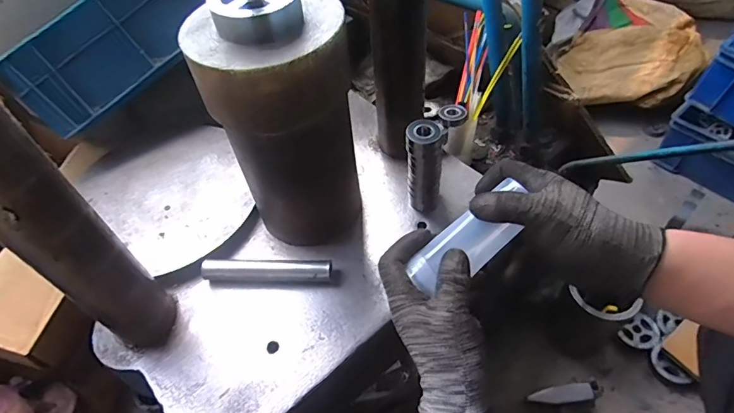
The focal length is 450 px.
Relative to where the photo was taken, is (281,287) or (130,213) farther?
(130,213)

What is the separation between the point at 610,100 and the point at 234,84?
1.182 metres

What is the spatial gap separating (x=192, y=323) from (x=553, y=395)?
660mm

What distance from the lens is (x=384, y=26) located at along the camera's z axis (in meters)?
0.506

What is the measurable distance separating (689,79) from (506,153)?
2.663ft

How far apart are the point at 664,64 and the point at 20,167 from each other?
1.435m

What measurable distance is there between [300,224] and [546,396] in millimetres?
599

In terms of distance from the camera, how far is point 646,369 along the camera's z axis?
0.874 meters

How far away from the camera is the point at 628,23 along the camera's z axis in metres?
1.282

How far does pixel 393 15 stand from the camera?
0.492 m

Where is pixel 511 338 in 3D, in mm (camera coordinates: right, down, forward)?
(277, 252, 860)

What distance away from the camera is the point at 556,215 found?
347mm

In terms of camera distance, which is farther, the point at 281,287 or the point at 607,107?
the point at 607,107

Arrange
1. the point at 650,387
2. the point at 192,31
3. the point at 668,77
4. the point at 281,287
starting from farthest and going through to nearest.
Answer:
the point at 668,77
the point at 650,387
the point at 281,287
the point at 192,31

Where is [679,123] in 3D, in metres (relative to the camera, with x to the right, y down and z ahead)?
(0.763, -0.202, 1.097)

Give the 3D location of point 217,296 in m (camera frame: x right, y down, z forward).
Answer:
(-0.174, 0.105, 0.525)

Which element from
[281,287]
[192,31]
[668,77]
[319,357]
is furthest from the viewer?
[668,77]

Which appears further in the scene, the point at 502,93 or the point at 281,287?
the point at 502,93

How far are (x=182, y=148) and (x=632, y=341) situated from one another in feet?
2.906

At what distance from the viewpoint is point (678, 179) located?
1117 millimetres

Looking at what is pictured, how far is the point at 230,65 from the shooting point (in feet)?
1.191

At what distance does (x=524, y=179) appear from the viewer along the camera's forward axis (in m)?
0.393

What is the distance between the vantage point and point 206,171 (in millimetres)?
623
